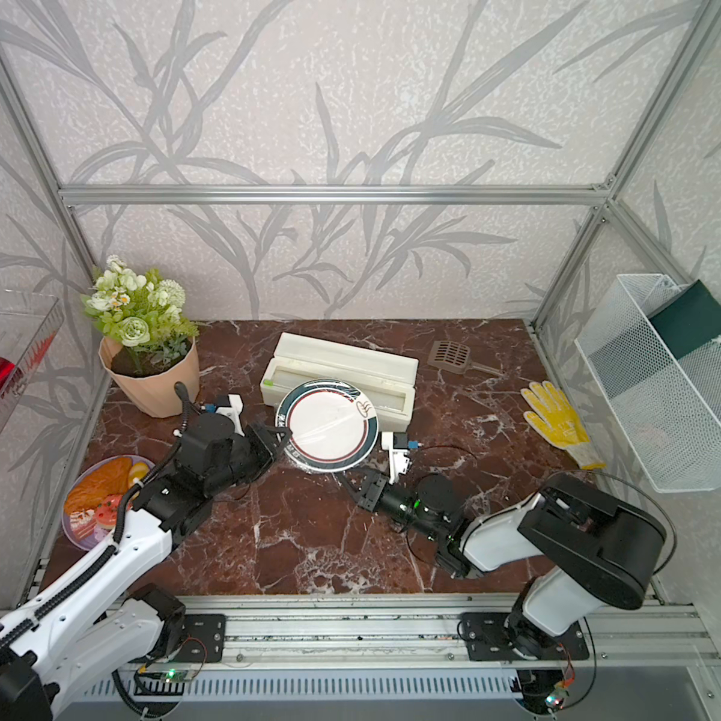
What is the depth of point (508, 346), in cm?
118.5
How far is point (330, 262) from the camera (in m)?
1.127
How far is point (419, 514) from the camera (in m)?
0.688
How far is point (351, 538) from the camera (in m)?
0.864
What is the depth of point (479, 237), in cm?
107.1
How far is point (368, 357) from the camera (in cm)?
103.5
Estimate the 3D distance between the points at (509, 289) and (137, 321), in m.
0.952
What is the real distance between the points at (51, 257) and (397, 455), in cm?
84.7
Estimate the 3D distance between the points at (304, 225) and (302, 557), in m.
0.725
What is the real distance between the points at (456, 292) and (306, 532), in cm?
74.5
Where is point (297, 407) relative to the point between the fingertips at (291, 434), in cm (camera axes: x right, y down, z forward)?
1.1, -4.4, 3.4
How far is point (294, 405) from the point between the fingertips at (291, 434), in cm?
5.9
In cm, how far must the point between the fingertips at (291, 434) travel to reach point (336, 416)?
8.8
